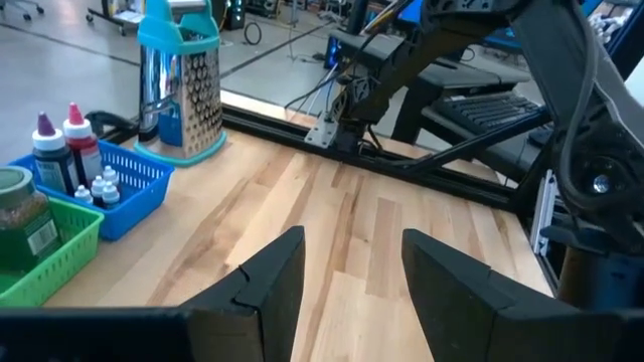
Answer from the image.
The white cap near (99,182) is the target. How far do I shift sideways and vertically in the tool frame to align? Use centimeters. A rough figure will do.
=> left: 29 cm; down: 8 cm
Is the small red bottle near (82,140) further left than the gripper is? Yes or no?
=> yes
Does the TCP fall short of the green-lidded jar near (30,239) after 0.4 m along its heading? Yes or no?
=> no
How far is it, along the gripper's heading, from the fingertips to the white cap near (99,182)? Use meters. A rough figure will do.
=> around 0.28 m
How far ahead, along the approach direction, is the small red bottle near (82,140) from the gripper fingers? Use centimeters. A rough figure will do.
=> around 30 cm
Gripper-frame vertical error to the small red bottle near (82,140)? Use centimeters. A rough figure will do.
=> down: 3 cm
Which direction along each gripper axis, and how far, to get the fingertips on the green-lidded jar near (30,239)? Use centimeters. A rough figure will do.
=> left: 29 cm; down: 10 cm; forward: 17 cm
